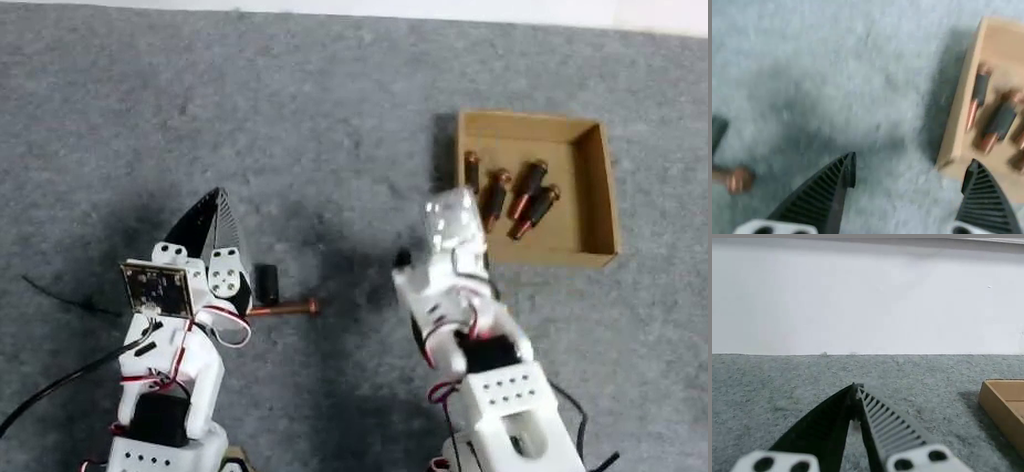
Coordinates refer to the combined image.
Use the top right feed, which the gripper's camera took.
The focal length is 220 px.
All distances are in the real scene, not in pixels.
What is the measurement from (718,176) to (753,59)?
117mm

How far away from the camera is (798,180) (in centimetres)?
16.9

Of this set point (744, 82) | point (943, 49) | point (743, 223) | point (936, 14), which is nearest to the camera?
point (743, 223)

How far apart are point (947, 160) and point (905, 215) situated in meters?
0.05

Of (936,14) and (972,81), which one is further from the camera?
(936,14)

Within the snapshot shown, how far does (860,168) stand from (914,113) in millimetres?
69

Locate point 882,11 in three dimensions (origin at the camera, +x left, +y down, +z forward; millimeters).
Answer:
(-11, -124, 260)

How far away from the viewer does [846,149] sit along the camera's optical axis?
0.596 ft

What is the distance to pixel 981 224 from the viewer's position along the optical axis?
76 mm

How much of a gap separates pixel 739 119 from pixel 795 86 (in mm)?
55

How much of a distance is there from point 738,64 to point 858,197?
173 mm

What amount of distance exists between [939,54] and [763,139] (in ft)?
0.62

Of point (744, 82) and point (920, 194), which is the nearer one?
point (920, 194)

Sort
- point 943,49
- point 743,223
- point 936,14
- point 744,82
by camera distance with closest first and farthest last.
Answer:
point 743,223 < point 744,82 < point 943,49 < point 936,14

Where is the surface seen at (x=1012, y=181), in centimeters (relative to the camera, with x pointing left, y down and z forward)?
(-8.8, 4.1, 14.0)

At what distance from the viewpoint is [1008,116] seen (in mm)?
188

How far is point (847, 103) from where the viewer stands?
0.660 ft

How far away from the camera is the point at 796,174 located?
0.17 meters

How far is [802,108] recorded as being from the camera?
0.647 feet

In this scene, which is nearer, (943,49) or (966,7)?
(943,49)

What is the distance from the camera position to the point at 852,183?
0.12m

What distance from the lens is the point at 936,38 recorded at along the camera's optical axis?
0.24 meters

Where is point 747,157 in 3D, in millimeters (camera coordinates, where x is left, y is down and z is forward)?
(101, 32, 176)
